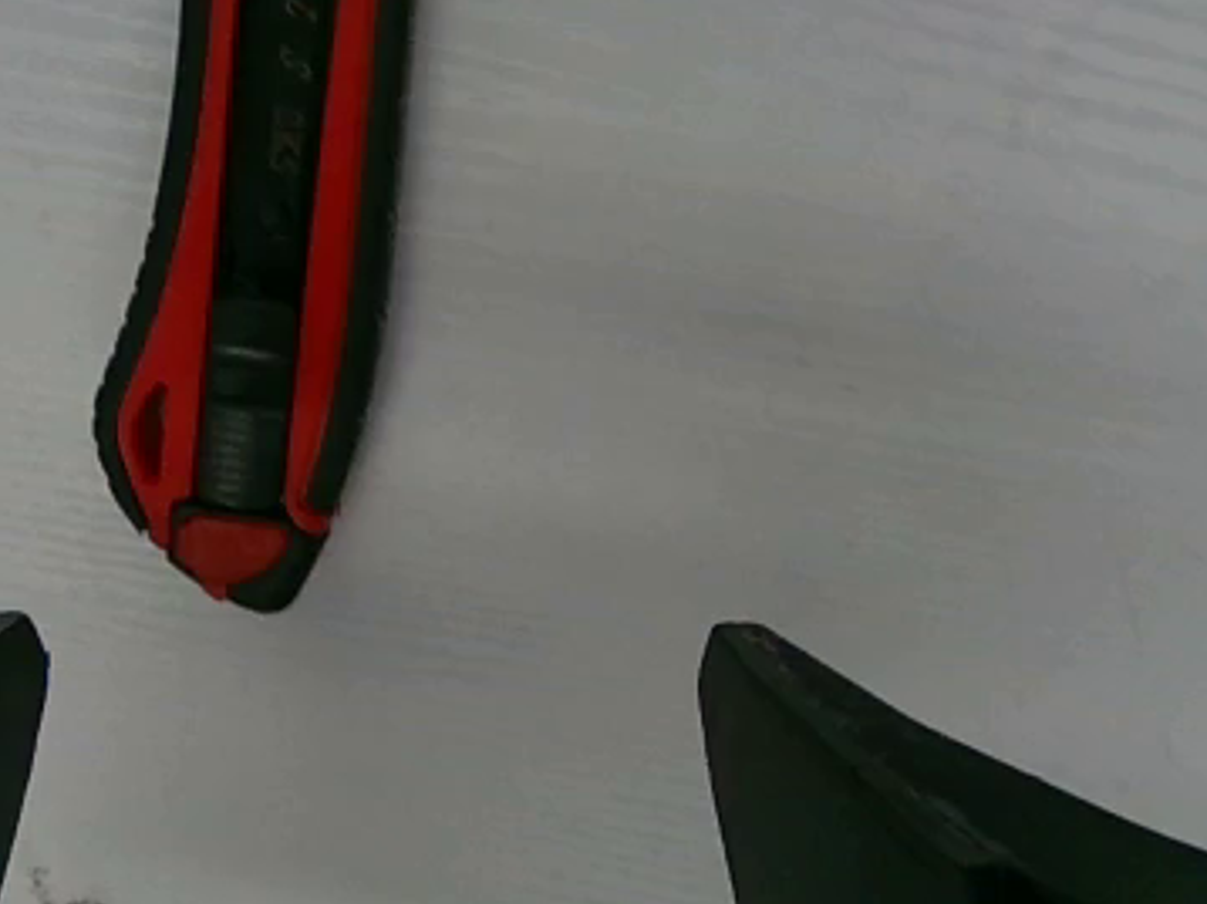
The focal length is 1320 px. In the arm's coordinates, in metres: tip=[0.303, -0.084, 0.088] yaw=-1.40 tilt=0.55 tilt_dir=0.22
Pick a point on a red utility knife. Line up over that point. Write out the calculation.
Red utility knife: pixel (244, 359)
Going straight down, the gripper lands at: (395, 466)
Gap right in the image ≈ -0.021 m
Gap up in the image ≈ 0.021 m
Image right, in the arm's axes = (cos(yaw), sin(yaw)) = (cos(-1.40), sin(-1.40)) = (0.170, -0.985)
Image up, in the arm's axes = (-sin(yaw), cos(yaw)) = (0.985, 0.170)
Move = gap right * image right + gap up * image up = -0.021 * (0.170, -0.985) + 0.021 * (0.985, 0.170) = (0.017, 0.024) m
New position = tip + move = (0.303, -0.084) + (0.017, 0.024) = (0.320, -0.060) m
Length of the move = sqrt(0.017^2 + 0.024^2) = 0.029 m
Lined up before the move (within 0.02 m)? 0.029 >= 0.02, so no
